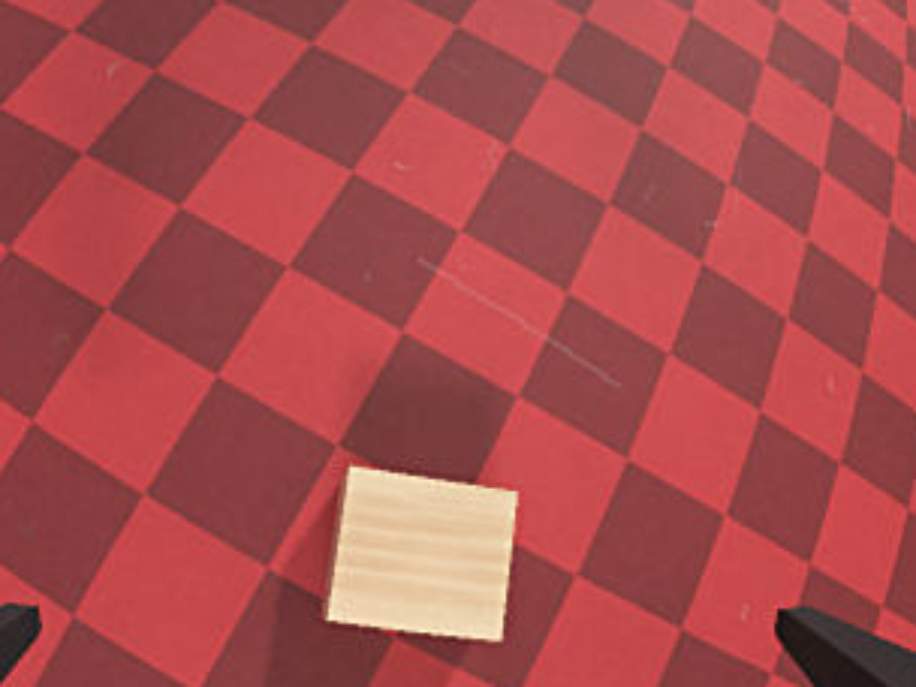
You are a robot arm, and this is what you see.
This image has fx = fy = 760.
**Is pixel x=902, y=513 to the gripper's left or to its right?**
Right.

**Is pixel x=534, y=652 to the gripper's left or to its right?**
Right.

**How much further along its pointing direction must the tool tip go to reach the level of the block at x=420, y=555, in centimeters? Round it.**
3 cm.

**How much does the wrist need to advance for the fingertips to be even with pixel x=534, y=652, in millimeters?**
44 mm.

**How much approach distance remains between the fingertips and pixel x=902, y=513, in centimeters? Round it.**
7 cm.

